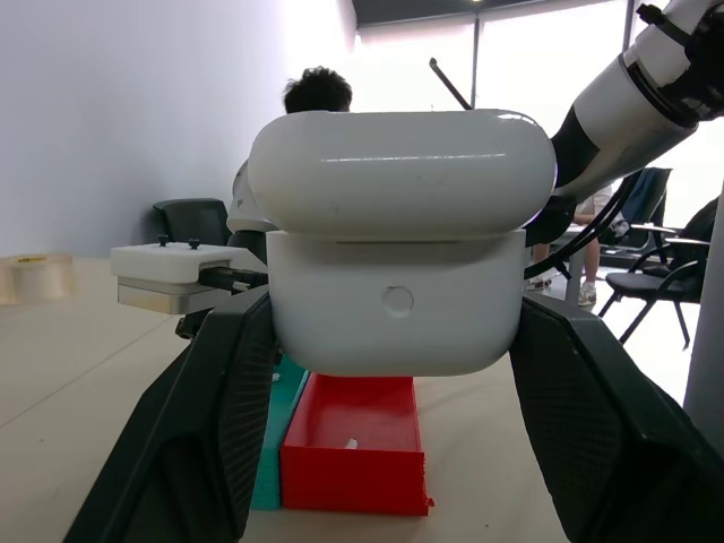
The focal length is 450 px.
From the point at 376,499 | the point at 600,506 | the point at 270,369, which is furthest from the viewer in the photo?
the point at 376,499

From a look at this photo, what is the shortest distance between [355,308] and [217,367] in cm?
2.8

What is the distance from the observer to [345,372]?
8.9cm

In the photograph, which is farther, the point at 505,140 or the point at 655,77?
the point at 655,77

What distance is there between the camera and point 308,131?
73 mm

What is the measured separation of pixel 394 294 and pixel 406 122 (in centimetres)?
3.1

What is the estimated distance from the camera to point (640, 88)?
27.6 centimetres

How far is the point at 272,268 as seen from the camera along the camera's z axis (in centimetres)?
8.8

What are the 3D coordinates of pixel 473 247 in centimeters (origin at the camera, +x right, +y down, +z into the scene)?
(2.0, -0.5, 8.0)

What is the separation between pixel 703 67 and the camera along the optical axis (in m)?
0.251

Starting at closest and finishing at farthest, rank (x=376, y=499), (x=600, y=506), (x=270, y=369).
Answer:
(x=600, y=506), (x=270, y=369), (x=376, y=499)

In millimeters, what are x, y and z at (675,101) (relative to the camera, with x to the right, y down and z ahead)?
(192, -105, 268)

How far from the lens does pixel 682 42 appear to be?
0.826 feet

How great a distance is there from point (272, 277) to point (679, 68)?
29.2cm

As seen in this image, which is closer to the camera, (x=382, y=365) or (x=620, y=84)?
(x=382, y=365)

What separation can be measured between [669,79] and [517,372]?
268mm

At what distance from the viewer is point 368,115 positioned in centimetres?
7.4

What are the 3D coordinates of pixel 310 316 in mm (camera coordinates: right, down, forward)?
(-9, 8, 85)

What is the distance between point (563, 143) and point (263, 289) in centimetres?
29.9

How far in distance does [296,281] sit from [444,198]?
1.25 inches

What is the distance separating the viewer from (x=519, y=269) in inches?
3.30

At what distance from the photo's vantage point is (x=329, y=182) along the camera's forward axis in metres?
0.070

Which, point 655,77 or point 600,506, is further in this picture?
point 655,77
